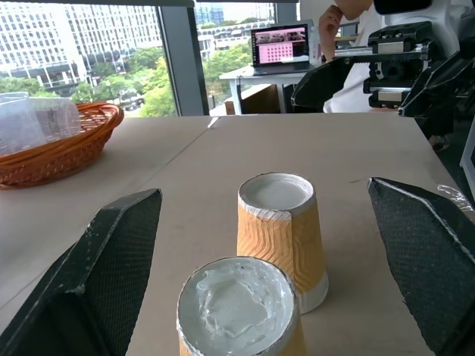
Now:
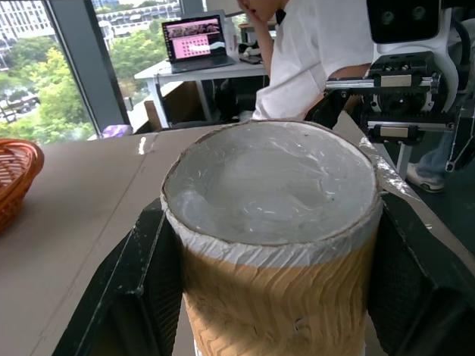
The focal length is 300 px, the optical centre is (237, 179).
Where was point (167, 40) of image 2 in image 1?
[253, 46]
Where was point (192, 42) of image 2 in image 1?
[277, 49]
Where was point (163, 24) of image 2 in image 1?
[252, 31]
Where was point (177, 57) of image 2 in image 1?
[261, 62]
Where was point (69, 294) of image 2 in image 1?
hidden
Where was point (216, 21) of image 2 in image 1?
[303, 30]
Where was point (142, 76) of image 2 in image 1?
[225, 77]
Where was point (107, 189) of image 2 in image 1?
[167, 149]
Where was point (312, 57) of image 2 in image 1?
hidden
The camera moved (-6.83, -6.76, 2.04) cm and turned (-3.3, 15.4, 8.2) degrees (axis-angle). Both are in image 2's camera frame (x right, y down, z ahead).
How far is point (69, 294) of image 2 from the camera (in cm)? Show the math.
Match in image 1: hidden, so can't triangulate
Depth ≈ 29.2 cm
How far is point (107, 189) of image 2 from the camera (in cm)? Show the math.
Match in image 1: (167, 149)
Lens distortion: small
Without the rotation = (167, 149) rotated by (3.3, -15.4, -8.2) degrees = (68, 145)
Parallax in y = 145 - 189 = -44 px
Pixels from centre = 145 - 179 = -34 px
Depth = (focal length · move down - pixels from centre · move ahead) / parallax = (300 · (-6.76) - (-34) · 2.04) / (-44) = (-2028 - (-69.36)) / (-44) = -1958.64 / (-44) = 44.5 cm
